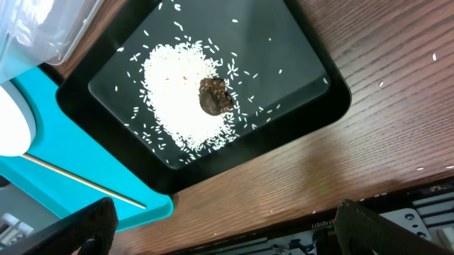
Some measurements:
How far away is the black tray near 314,102 from the hand's fingertips? No need to be exact. -> About 18cm.
